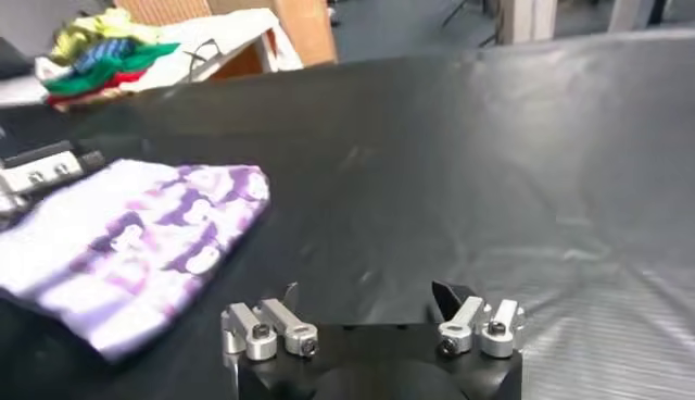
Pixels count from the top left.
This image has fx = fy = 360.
So how far away from us is pixel (58, 102) in this picture? Answer in centimetres.
around 59.3 centimeters

So how far away from us is pixel (24, 377) in this picture? Answer in centimetres.
around 21.1 centimeters

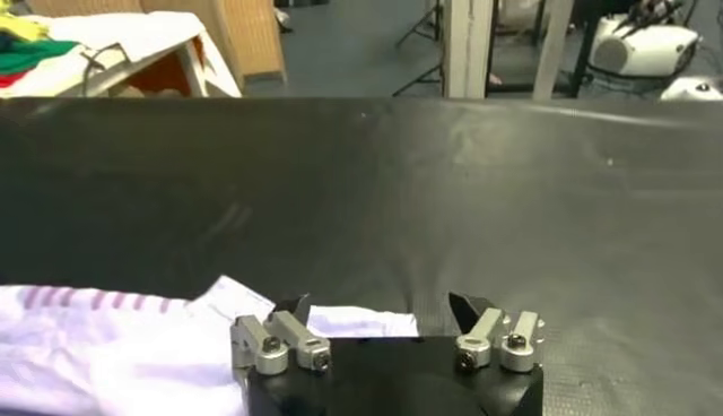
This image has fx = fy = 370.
So how far away from us is pixel (495, 163) in this picture? Answer in centimetres.
around 44.2 centimeters

So how far away from us is pixel (395, 210) in this picture? Answer in centimetres.
around 39.1 centimeters

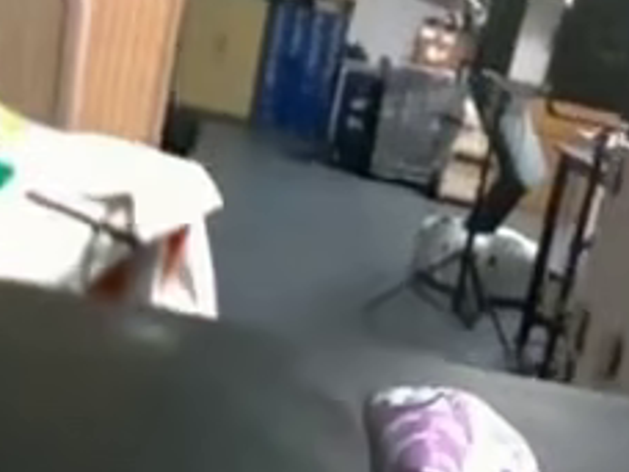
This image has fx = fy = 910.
So how far away from us is pixel (108, 244) in this picture? Answer in centimetres.
around 81.7 centimeters

So how far away from us is pixel (120, 42) in this picture? Answer in centimetres.
around 232.7 centimeters

